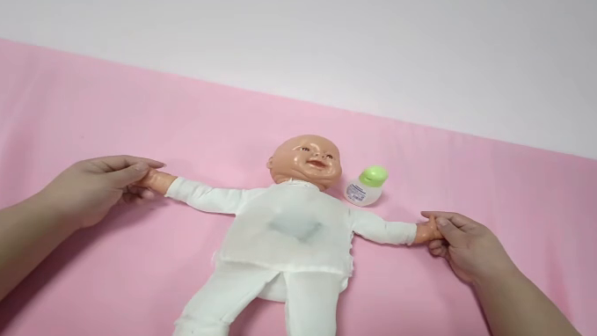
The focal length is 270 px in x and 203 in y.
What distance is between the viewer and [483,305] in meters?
0.328

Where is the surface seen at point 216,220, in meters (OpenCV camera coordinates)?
(-0.122, 0.104, 0.403)

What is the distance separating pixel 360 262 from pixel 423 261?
0.349ft

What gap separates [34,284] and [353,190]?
0.435 m

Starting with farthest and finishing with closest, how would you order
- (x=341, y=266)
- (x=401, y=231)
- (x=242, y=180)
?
(x=242, y=180) > (x=401, y=231) > (x=341, y=266)

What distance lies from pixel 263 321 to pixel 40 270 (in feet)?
0.875

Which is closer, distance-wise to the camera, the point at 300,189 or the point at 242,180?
the point at 300,189

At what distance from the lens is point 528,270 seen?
16.37 inches

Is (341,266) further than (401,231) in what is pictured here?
No

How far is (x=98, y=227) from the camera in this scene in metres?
0.369

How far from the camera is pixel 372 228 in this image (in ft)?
1.295

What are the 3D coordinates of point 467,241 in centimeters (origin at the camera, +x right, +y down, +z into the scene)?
(23.1, 13.1, 34.9)

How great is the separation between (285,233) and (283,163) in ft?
0.467

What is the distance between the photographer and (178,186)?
1.270ft

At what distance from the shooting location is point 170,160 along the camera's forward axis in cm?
49.6

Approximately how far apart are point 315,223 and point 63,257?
30.9 cm

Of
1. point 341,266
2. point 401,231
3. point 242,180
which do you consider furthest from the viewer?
point 242,180

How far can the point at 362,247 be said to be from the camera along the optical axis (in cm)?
39.9

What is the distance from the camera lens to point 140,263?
336 mm

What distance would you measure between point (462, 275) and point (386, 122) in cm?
56.4

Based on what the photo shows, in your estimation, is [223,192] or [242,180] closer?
[223,192]

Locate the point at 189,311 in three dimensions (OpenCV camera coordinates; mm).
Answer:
(-105, 180, 247)

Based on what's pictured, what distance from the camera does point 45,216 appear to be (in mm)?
289
